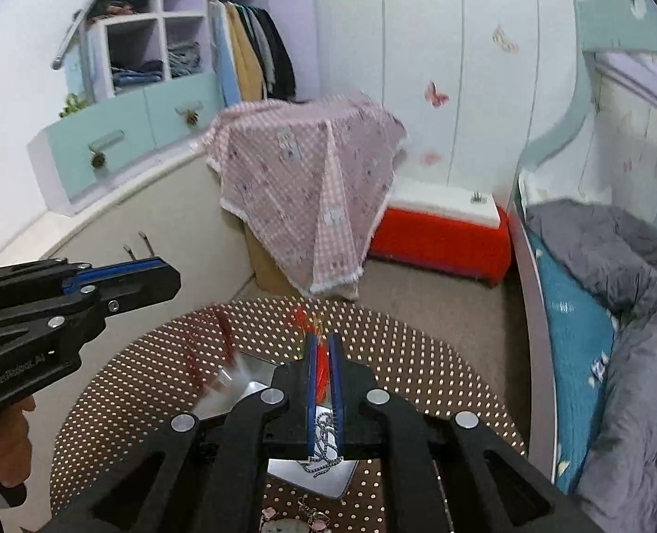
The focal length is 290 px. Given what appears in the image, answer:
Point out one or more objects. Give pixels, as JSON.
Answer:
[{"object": "red cord bracelet", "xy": [320, 376]}]

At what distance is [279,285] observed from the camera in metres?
1.319

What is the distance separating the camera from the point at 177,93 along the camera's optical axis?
787 millimetres

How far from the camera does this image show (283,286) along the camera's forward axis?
1306 mm

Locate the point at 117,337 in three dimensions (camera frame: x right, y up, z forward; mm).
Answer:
(-662, -224, 701)

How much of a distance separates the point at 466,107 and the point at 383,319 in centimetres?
132.5

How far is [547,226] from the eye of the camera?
928 millimetres

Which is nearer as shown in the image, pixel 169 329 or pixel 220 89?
pixel 169 329

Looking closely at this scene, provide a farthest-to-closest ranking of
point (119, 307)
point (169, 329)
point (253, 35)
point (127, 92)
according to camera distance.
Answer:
point (253, 35), point (127, 92), point (169, 329), point (119, 307)

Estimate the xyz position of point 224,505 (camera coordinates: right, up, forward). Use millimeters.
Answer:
(-20, -48, 39)

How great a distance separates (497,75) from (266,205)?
4.166 feet

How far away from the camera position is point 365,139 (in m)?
1.051

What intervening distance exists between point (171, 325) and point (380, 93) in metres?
1.428

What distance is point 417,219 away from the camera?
1.277m

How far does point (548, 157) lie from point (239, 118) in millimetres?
1480

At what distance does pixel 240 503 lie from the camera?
4.1 centimetres

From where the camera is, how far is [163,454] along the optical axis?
0.164ft

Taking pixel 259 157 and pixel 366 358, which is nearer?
pixel 366 358
